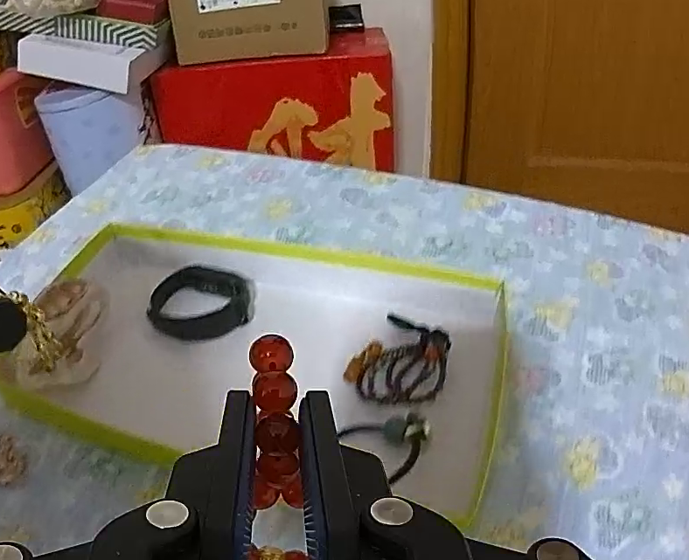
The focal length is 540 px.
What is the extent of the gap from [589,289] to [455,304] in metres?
0.105

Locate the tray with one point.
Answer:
(486, 422)

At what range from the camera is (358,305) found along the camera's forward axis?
33.7 cm

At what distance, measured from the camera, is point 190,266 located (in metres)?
0.346

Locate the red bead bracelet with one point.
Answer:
(276, 431)

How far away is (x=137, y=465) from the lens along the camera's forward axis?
25.3cm

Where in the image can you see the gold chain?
(38, 335)

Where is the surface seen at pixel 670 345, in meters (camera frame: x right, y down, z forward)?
(0.212, 0.042, 0.301)

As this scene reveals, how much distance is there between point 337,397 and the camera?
0.286m

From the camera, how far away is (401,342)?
0.313 m

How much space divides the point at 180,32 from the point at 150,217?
48.6 centimetres

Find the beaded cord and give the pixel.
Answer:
(394, 437)

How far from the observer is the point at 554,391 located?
28.4 centimetres

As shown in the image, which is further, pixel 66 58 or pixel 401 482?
pixel 66 58

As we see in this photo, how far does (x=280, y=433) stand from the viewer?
0.113 m

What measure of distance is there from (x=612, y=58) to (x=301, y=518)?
3.256 feet

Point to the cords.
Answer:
[399,361]

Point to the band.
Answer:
(202, 304)

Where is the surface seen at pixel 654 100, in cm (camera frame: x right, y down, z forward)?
(64.4, -35.7, 92.5)

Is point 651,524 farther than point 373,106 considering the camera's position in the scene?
No

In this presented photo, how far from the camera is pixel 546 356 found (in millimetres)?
303

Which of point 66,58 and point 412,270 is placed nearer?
point 412,270

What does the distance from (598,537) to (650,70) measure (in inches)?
38.65
